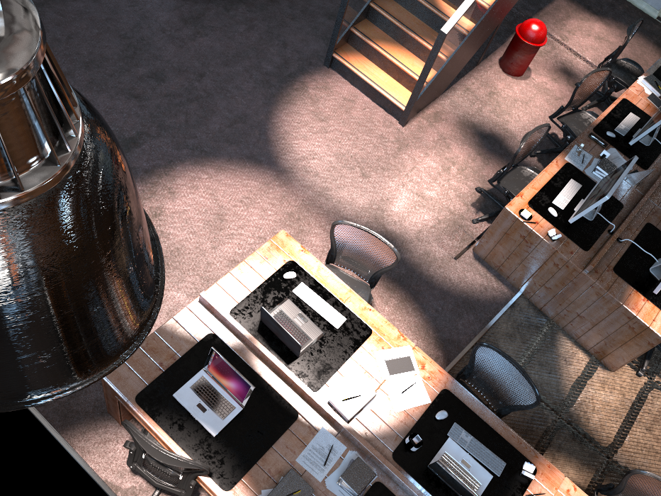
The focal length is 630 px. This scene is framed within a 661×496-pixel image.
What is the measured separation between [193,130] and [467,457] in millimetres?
4002

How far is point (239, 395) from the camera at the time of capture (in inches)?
159

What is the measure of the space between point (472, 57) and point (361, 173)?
8.82 ft

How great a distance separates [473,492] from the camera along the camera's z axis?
152 inches

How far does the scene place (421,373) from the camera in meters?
4.56

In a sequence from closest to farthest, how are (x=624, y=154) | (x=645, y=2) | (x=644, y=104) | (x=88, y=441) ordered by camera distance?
(x=88, y=441), (x=624, y=154), (x=644, y=104), (x=645, y=2)

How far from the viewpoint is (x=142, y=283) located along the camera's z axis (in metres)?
0.92

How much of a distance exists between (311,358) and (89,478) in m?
1.75

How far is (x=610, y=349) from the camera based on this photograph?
5.73 metres

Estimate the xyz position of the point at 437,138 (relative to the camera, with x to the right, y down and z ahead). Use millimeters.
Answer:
(1197, -1224, 7017)

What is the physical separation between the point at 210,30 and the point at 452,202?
3.33m

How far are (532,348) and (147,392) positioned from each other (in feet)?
11.6

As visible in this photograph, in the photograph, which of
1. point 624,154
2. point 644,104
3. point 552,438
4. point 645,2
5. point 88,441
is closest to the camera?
point 88,441

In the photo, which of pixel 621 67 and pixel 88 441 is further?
pixel 621 67

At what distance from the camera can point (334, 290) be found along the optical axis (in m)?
4.78

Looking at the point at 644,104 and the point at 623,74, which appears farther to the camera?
the point at 623,74

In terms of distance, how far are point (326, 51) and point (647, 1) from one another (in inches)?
217

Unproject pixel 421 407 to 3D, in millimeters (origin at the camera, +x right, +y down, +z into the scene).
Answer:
(645, 1123, 4423)

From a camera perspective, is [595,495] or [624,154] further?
[624,154]

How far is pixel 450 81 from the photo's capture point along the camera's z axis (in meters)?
7.35

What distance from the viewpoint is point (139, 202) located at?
2.94 feet

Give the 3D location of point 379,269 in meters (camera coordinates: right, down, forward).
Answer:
(0.39, 0.17, 4.95)

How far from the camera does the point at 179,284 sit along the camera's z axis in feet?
17.5
